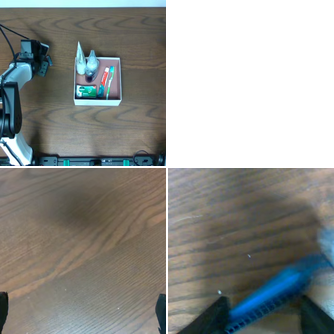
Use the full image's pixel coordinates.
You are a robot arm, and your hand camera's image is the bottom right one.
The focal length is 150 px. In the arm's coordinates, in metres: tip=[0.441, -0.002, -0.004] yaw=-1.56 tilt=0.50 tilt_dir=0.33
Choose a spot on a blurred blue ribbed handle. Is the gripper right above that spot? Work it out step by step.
Blurred blue ribbed handle: pixel (274, 291)
Going straight down, the gripper lands at: (259, 303)
Offset right in the image ≈ 0.010 m
Offset up in the image ≈ 0.011 m
Image right, in the arm's axes = (cos(yaw), sin(yaw)) = (cos(-1.56), sin(-1.56)) = (0.011, -1.000)
Image up, in the arm's axes = (-sin(yaw), cos(yaw)) = (1.000, 0.011)
Move = offset right × image right + offset up × image up = 0.010 × (0.011, -1.000) + 0.011 × (1.000, 0.011) = (0.011, -0.010) m
New position = tip + move = (0.441, -0.002) + (0.011, -0.010) = (0.452, -0.012) m
Distance to move = √(0.011² + (-0.010)²) = 0.015 m
Lined up (within 0.02 m)? 0.015 < 0.02, so yes
